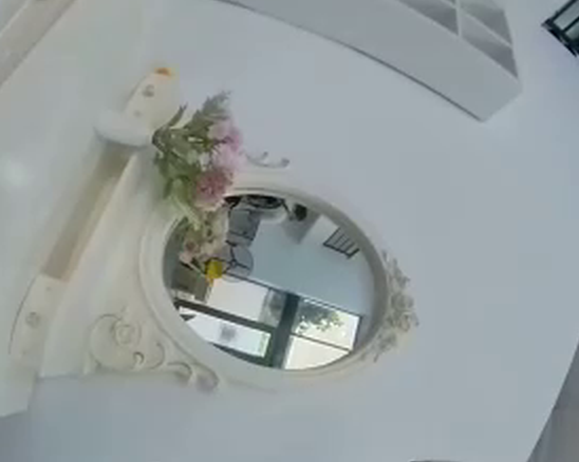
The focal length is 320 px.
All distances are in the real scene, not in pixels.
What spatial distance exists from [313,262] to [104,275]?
52.1 cm

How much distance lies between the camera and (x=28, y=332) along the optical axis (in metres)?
0.461

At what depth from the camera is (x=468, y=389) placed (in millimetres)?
803

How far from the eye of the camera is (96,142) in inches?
24.63

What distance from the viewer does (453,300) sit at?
2.950 ft

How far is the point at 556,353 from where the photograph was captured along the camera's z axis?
97.9cm

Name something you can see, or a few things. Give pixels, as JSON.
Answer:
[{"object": "round mirror", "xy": [282, 279]}]

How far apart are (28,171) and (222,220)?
1.673 feet

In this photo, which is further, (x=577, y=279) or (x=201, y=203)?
(x=577, y=279)

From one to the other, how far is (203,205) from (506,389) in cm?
106.7

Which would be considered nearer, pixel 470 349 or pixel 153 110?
pixel 153 110

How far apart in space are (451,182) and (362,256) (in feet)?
1.575

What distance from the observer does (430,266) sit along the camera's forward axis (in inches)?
36.08

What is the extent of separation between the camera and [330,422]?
0.663 metres

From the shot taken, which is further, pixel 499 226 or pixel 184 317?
pixel 499 226

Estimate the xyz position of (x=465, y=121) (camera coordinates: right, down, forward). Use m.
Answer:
(0.723, -0.485, 1.265)

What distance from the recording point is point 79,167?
1.930 ft

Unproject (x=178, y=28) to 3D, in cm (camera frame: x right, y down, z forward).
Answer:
(-36.4, -70.7, 102.8)
